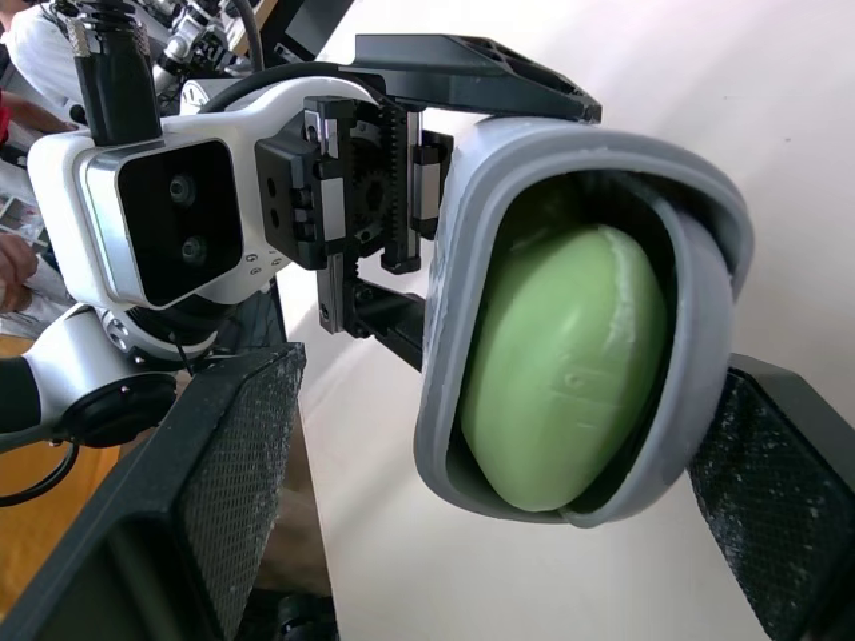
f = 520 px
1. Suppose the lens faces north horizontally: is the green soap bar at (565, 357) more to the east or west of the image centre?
east
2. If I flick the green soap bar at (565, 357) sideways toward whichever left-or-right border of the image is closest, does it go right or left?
right
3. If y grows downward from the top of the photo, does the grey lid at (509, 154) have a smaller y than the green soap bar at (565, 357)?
yes
